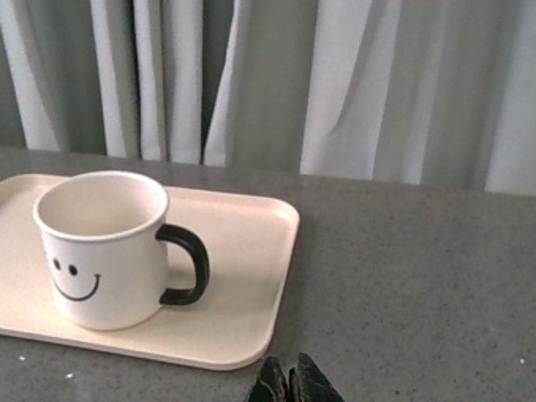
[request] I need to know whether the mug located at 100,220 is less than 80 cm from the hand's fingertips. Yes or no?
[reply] Yes
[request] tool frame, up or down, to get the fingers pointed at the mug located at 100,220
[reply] Down
